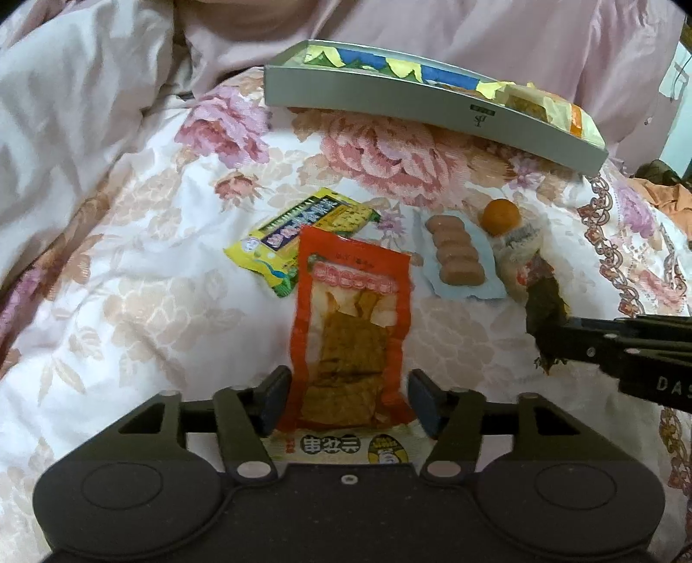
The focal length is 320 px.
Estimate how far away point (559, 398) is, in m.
0.18
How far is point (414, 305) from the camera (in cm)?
20.8
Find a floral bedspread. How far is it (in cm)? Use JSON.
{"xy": [135, 305], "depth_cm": 15.7}
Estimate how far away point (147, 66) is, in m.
0.22
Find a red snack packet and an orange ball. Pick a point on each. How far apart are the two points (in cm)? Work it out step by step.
Red snack packet: at (351, 323), depth ≈ 17.8 cm
Orange ball: at (501, 218), depth ≈ 25.5 cm
Difference in the image plane ≈ 15.5 cm
Depth difference = 25.5 - 17.8 = 7.7 cm
Total distance = √(difference in the image plane² + depth difference²) = √(15.5² + 7.7²) = 17.3 cm
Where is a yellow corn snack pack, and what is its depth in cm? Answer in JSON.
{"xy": [267, 251], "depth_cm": 20.4}
